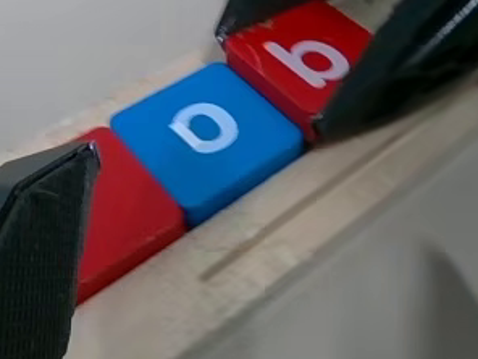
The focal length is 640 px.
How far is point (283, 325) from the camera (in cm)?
11.5
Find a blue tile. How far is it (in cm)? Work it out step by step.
Location: (205, 135)
Edges: (153, 172), (263, 97)
Apparent size = sqrt((263 - 153)^2 + (172 - 97)^2) = 133 px
Real size ≈ 3.0 cm
Depth = focal length * real size / apparent size = 640 * 3.0 / 133 = 14.4 cm
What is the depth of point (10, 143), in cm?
14.5
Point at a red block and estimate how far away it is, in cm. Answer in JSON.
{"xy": [294, 57], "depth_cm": 14.7}
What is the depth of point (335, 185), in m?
0.133
